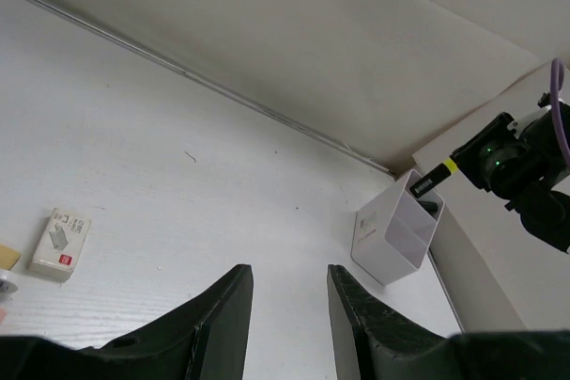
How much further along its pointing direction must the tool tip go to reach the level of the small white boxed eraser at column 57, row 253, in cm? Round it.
Roughly 9 centimeters
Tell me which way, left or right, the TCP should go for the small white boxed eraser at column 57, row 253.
Left
